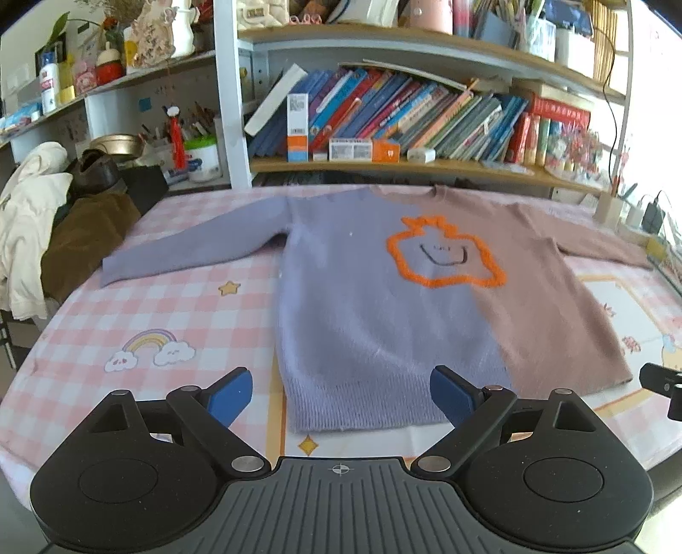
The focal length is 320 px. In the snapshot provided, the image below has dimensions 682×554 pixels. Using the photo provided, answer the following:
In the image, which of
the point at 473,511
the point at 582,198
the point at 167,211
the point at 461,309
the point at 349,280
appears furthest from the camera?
the point at 582,198

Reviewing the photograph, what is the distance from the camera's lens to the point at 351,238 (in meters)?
0.420

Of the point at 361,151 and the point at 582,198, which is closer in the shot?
the point at 361,151

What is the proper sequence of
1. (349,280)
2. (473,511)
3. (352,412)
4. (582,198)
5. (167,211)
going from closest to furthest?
(473,511), (352,412), (349,280), (167,211), (582,198)

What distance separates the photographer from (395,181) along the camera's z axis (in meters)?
0.830

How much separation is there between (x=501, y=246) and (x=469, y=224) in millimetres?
71

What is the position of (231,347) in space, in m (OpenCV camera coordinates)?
(-0.103, 0.048, 0.281)

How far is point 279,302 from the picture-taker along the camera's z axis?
1.017 feet

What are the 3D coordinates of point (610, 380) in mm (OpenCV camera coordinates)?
(266, 85, 225)

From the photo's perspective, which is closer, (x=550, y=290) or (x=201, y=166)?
(x=550, y=290)

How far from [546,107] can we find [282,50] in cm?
69.4

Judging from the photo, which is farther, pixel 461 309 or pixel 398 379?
pixel 461 309

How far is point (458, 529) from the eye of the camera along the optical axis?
0.133 ft

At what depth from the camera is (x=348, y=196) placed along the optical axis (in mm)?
529

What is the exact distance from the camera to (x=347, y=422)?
22.0cm

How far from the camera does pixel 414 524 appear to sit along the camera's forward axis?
1.70 inches

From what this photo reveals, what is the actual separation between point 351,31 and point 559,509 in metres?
0.669

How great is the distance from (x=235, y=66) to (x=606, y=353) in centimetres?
71.1

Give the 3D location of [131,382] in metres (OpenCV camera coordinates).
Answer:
(-0.195, 0.081, 0.240)

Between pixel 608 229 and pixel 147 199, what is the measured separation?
1.002 m

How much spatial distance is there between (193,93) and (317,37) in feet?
1.402

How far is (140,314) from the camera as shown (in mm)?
313

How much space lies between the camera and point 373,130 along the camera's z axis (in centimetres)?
62.4
